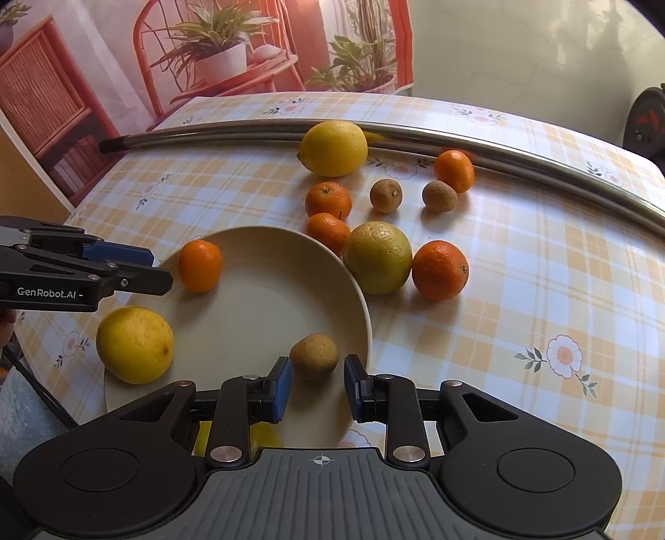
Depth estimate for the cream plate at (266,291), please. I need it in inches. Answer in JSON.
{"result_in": 9.0}
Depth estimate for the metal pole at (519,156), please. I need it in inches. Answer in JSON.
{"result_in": 8.9}
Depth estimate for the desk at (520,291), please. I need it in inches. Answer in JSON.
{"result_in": 7.4}
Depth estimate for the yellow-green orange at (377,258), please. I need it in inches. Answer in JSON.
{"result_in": 7.3}
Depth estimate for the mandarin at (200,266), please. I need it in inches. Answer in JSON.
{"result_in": 8.6}
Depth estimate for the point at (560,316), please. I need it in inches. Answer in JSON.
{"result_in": 6.7}
